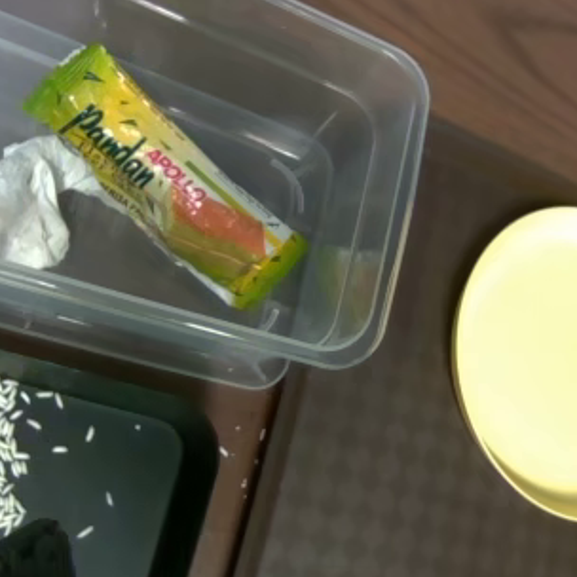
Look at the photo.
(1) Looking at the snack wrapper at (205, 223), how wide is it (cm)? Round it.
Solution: 4 cm
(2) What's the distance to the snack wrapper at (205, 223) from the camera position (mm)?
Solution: 297 mm
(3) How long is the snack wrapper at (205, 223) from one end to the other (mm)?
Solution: 134 mm
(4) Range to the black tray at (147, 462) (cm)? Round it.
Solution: 29 cm
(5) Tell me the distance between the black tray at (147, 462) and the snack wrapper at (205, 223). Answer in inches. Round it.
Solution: 5 in
